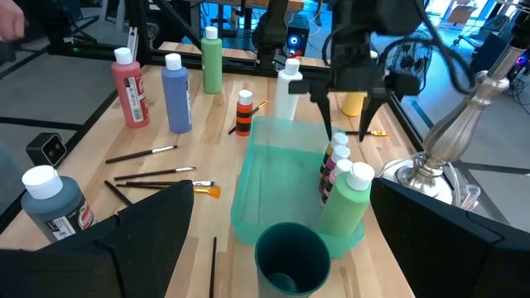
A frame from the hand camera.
<question>Where should a text box go to avoid covering the red bottle located at (126,66), right or left?</question>
<answer>Right</answer>
<question>Going to the small paint bottle located at (243,115) after the red bottle located at (126,66), would the gripper head right or left?</question>
<answer>Right</answer>
<question>In the camera image, is it false that the dark green cup isn't on the green bottle located at (210,42)'s right?</question>
<answer>Yes</answer>
<question>Suppose the frame were flipped horizontally; would the dark green cup then be leftward of the green bottle located at (210,42)?</question>
<answer>Yes</answer>
<question>With a depth crop keeping only points closer than some threshold, which of the white bottle located at (286,100) or the dark green cup could be kept while the other is removed?</question>
<answer>The dark green cup</answer>
